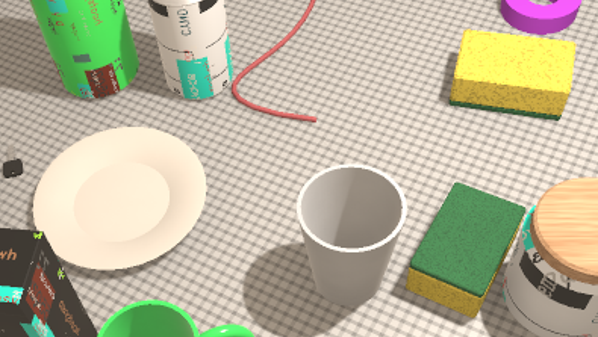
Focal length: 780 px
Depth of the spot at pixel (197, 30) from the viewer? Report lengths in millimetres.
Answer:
Around 686 mm
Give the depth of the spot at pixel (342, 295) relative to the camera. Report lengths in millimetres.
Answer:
Around 599 mm
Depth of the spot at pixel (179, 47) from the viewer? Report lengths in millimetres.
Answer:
Around 699 mm
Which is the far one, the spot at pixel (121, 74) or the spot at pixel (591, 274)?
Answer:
The spot at pixel (121, 74)
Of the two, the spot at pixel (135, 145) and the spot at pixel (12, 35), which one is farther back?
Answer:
The spot at pixel (12, 35)
